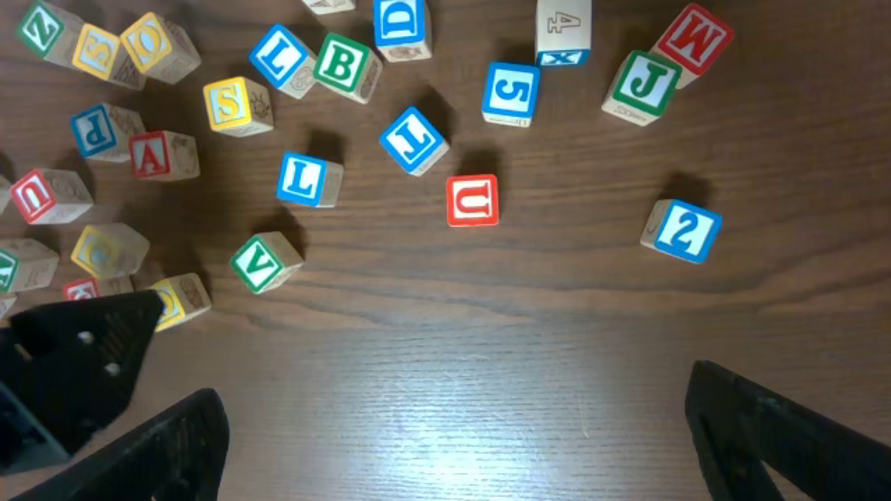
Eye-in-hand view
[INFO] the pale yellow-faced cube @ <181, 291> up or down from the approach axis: down
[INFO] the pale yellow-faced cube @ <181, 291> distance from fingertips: 11 inches
